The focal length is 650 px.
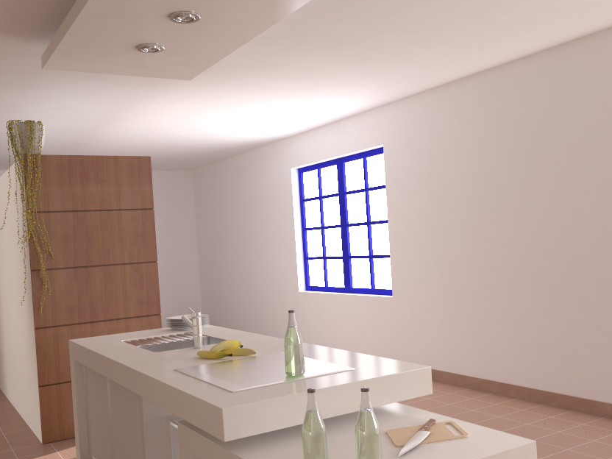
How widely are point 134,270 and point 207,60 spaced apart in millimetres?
1792

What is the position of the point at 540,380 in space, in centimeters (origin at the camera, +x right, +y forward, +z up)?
(170, 471, -110)

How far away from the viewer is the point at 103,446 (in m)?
3.36

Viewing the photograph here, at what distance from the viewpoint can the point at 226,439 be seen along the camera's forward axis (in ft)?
6.26

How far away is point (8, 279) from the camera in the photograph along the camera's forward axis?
5.50 metres

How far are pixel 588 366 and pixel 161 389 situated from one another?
124 inches

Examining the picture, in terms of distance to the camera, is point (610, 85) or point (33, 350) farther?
point (33, 350)

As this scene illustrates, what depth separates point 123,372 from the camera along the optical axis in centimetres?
279

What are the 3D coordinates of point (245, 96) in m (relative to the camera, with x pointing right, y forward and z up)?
(-0.50, 5.38, 1.09)

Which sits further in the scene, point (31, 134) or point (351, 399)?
point (31, 134)

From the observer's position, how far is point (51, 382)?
14.7 feet

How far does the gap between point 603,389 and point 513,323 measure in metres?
0.82

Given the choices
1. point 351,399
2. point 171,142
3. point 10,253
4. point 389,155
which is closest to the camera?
point 351,399

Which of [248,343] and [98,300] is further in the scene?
[98,300]

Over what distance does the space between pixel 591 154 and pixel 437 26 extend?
136 cm

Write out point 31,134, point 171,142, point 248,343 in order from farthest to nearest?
point 171,142
point 31,134
point 248,343

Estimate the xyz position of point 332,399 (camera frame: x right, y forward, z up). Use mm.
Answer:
(87, 2112, -555)

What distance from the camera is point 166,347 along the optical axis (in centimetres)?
343

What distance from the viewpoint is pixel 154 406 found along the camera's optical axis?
282cm

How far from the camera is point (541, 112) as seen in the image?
15.2 ft

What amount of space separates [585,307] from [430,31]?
209cm

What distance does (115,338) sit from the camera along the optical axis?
3664 millimetres

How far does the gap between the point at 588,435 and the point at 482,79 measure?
268cm
